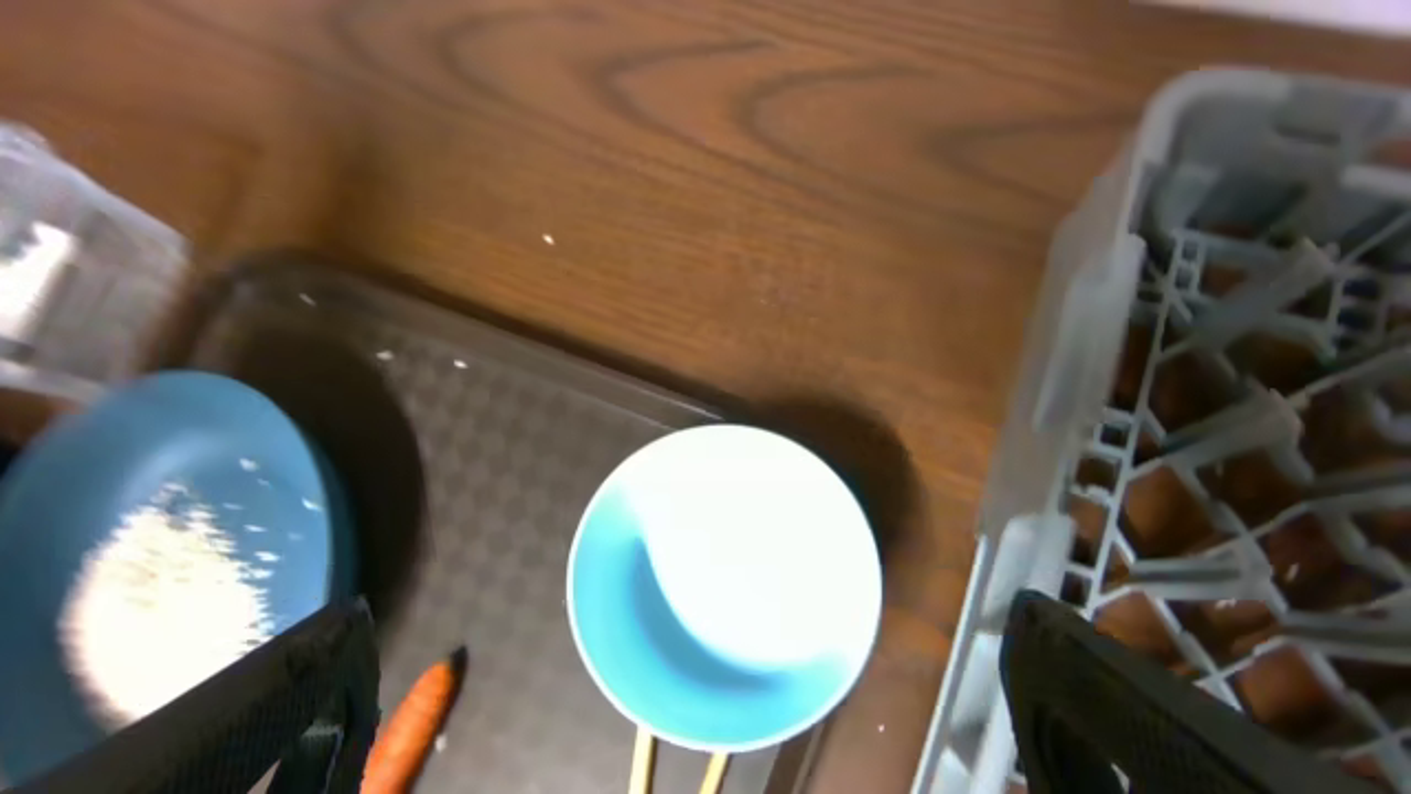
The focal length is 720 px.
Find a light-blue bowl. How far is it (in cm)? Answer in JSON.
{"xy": [728, 578], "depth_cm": 31.6}
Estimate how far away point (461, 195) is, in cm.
40.6
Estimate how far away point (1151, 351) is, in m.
0.30
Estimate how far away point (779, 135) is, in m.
0.38
